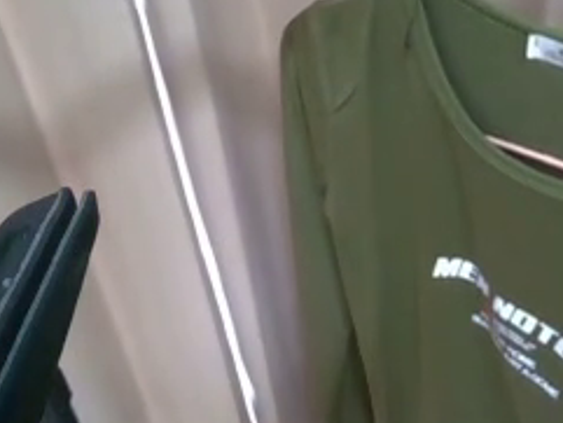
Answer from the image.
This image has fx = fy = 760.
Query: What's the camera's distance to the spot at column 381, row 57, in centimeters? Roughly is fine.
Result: 47 centimeters
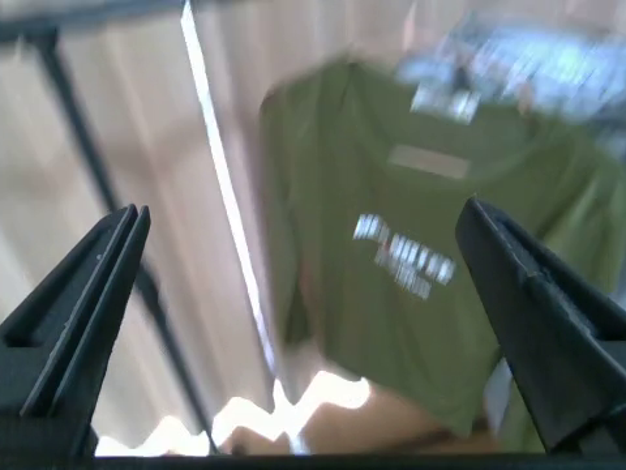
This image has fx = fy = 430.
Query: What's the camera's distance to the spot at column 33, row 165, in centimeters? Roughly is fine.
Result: 57 centimeters
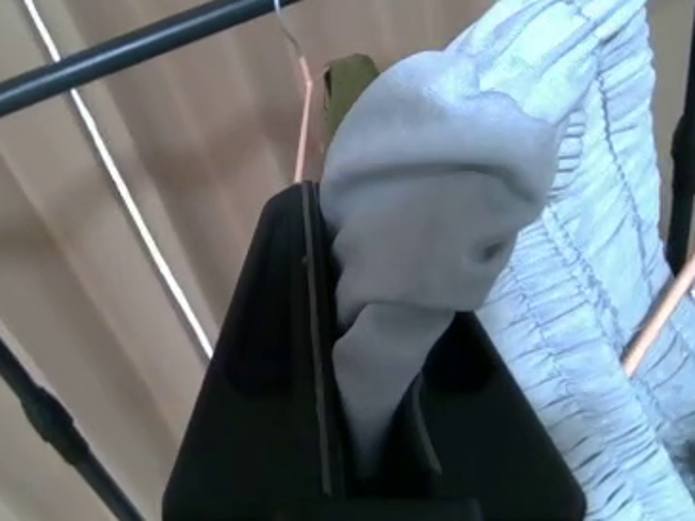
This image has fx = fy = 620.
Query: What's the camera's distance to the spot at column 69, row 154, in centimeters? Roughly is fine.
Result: 64 centimeters
